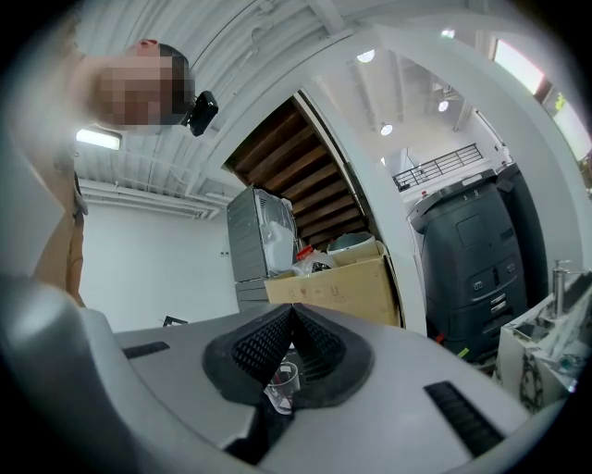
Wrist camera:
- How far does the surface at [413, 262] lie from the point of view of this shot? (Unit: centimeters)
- About 47.5 centimeters.
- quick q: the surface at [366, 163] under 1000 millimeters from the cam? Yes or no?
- yes
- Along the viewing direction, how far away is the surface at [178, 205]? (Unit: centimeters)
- The camera is 195.7 centimeters from the surface at [178, 205].
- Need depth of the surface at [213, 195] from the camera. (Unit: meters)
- The surface at [213, 195] sits about 2.108 meters away.
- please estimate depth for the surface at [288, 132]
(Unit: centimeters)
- Close to 143.1 centimeters.
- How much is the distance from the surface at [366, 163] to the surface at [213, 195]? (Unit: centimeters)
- 232.6 centimeters
